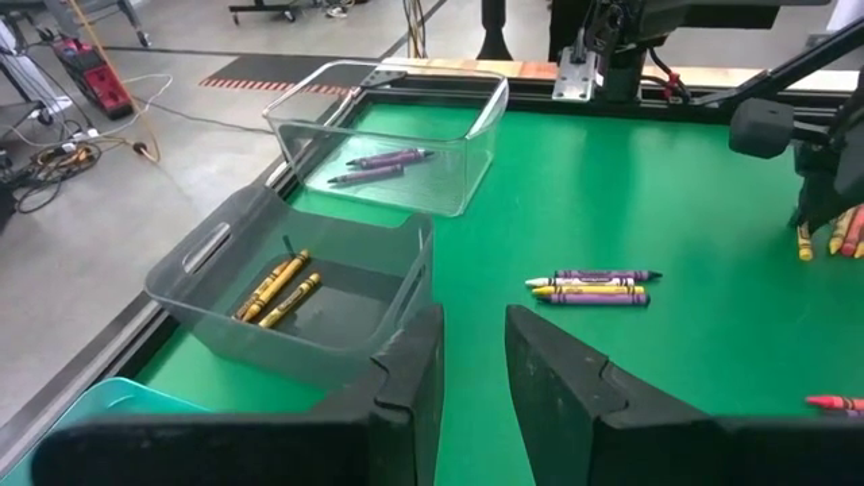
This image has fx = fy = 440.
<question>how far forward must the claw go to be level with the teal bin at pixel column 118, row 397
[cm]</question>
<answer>Along where the gripper points, the separation between its tips and the teal bin at pixel column 118, row 397 is 13.9 cm.</answer>
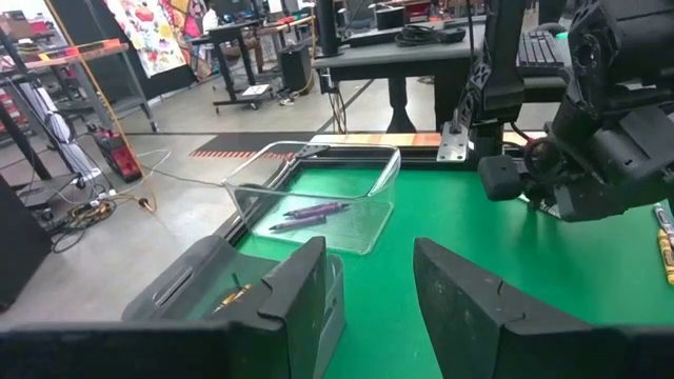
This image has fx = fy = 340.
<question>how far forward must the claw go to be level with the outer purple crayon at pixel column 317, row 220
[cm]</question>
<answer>Along where the gripper points, the separation between its tips and the outer purple crayon at pixel column 317, row 220 is 37.9 cm.</answer>
